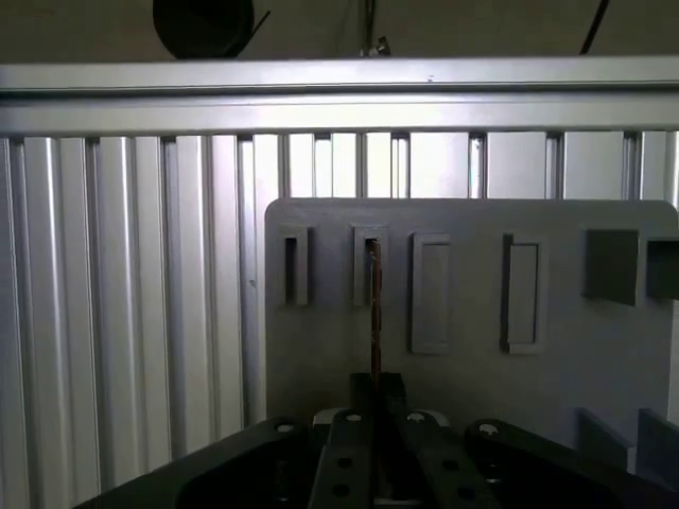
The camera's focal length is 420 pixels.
How far off is the surface at 204,351 from the grey tray near 467,383?
A) 1.6 centimetres
B) 6.7 centimetres
C) 13.8 centimetres
D) 3.3 centimetres
C) 13.8 centimetres

camera to the grey tray near 467,383 distance pls
A) 40.1 centimetres
B) 21.3 centimetres
B) 21.3 centimetres

Distance from camera: which is greater, the surface at 236,48 or the surface at 204,351?
A) the surface at 204,351
B) the surface at 236,48
B) the surface at 236,48

Which of these is closer to the viewer: the surface at 533,64 or the surface at 605,23?
A) the surface at 605,23
B) the surface at 533,64
B) the surface at 533,64

Checking: how far is the surface at 149,160 from my camera right now?
A) 2.5 centimetres
B) 5.1 centimetres
C) 21.6 centimetres
D) 10.5 centimetres
C) 21.6 centimetres

